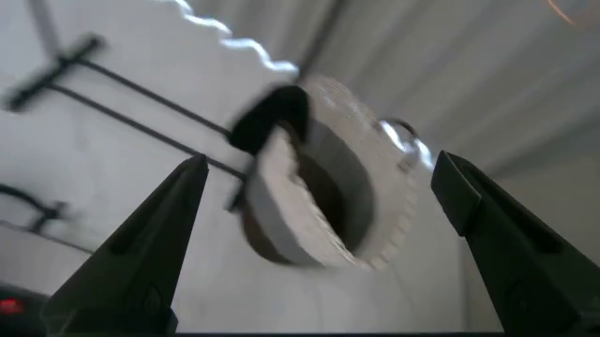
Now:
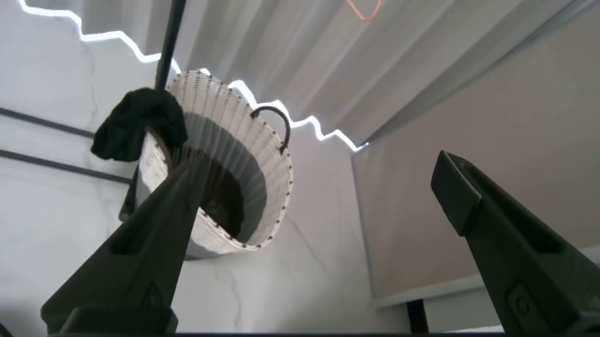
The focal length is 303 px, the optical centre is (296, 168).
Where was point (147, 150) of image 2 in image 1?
[276, 145]
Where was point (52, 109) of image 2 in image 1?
[190, 102]
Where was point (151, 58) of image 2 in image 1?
[275, 66]
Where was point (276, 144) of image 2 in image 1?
[397, 161]
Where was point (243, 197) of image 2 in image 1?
[345, 211]
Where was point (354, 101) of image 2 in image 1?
[474, 132]
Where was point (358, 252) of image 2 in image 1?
[455, 300]
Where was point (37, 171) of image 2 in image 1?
[170, 152]
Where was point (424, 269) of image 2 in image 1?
out of view
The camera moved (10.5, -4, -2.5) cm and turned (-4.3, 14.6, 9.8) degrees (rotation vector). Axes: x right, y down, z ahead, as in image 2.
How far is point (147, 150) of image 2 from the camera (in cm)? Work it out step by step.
In image 1: (276, 145)
Lens distortion: small
Without the rotation = (276, 145) rotated by (4.3, -14.6, -9.8) degrees = (189, 131)
Parallax in x = 189 − 147 = 42 px
Pixels from centre = 189 − 296 = -107 px
Depth = (focal length × move right − pixels from centre × move ahead) ÷ parallax = (303 × 10.5 − (-107) × (-2.5)) ÷ 42 = (3181.5 − 267.5) ÷ 42 = 2914 ÷ 42 = 69.4 cm
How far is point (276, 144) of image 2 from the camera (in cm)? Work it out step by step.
In image 1: (397, 161)
Lens distortion: small
Without the rotation = (397, 161) rotated by (4.3, -14.6, -9.8) degrees = (313, 129)
Parallax in x = 313 − 276 = 37 px
Pixels from centre = 313 − 296 = 17 px
Depth = (focal length × move right − pixels from centre × move ahead) ÷ parallax = (303 × 10.5 − 17 × (-2.5)) ÷ 37 = (3181.5 − (-42.5)) ÷ 37 = 3224 ÷ 37 = 87.1 cm
